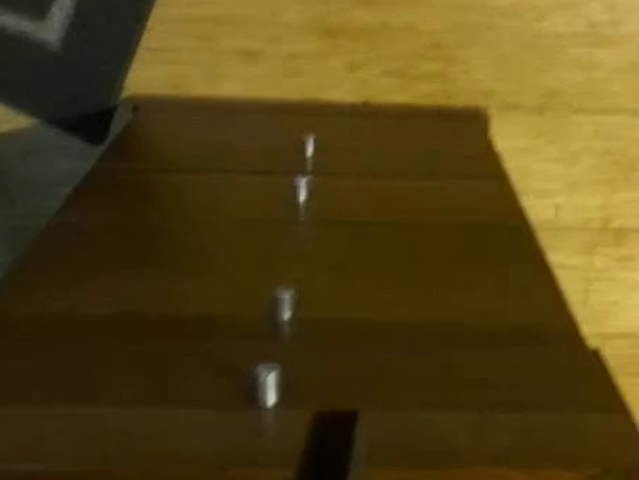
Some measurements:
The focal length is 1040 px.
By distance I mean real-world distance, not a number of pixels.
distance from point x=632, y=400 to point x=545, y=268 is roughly 669mm
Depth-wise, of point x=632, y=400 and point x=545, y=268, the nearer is point x=545, y=268.
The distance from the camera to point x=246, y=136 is 1029mm.
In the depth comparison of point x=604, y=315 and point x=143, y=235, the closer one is point x=143, y=235.
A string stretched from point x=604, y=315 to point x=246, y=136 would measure 509mm.
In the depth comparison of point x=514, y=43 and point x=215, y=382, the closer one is point x=215, y=382.
